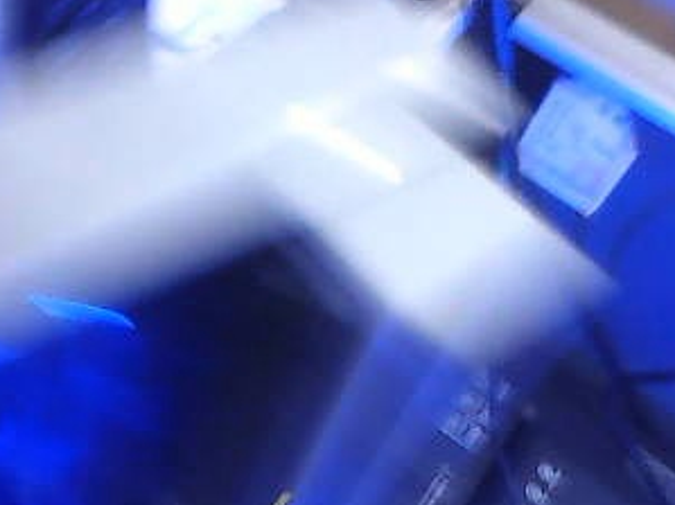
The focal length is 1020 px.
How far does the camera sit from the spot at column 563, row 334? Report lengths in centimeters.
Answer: 77.2 centimeters
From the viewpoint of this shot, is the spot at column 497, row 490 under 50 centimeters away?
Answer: No
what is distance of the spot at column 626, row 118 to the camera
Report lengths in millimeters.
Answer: 645 millimeters
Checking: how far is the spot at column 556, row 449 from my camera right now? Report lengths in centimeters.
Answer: 74.0 centimeters
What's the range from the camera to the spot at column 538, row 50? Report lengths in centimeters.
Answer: 64.7 centimeters
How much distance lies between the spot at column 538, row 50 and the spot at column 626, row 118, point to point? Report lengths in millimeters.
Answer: 69 millimeters
